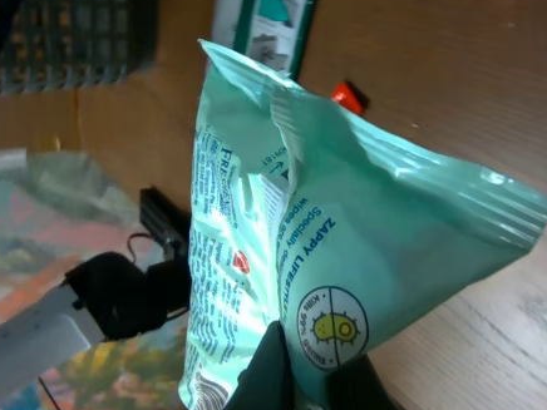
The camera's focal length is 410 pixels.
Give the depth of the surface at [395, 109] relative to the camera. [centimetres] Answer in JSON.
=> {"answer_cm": 29.7}
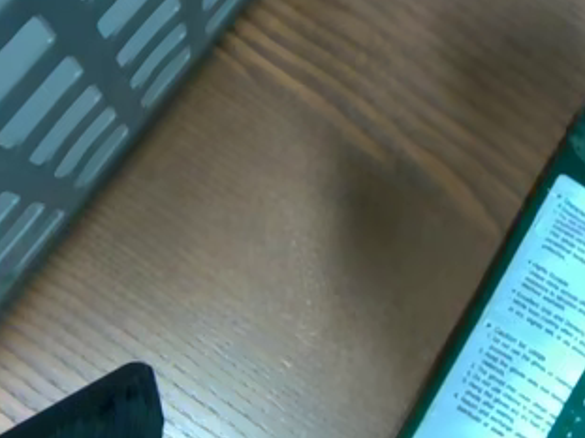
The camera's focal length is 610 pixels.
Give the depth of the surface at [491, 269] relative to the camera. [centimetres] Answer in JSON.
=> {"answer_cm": 26.5}
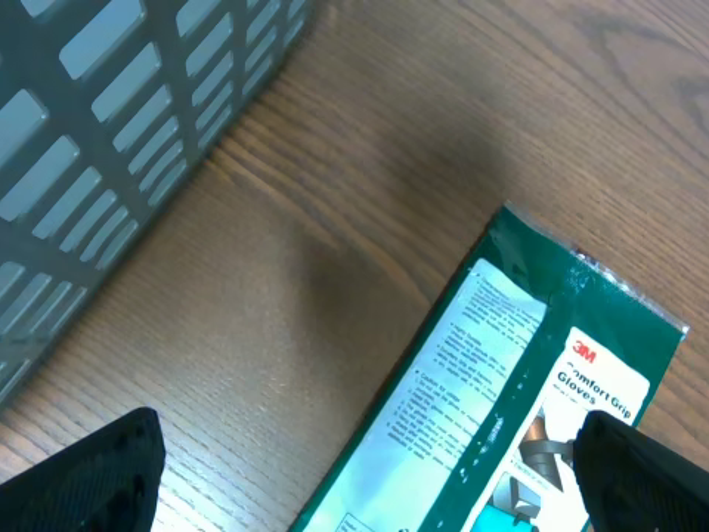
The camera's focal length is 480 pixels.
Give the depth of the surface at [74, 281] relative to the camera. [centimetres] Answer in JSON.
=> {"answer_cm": 19.3}
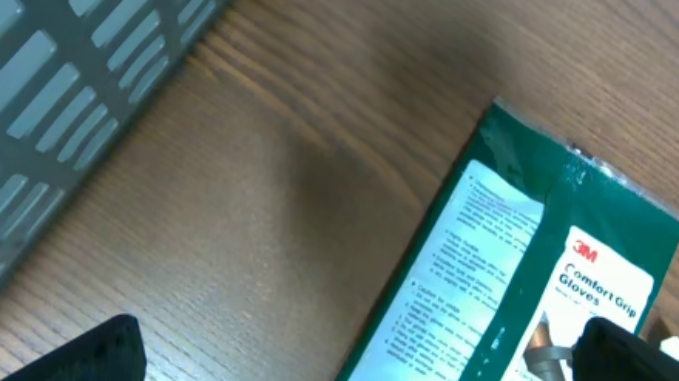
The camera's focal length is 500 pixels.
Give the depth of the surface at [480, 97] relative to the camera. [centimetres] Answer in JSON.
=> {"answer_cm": 30.3}
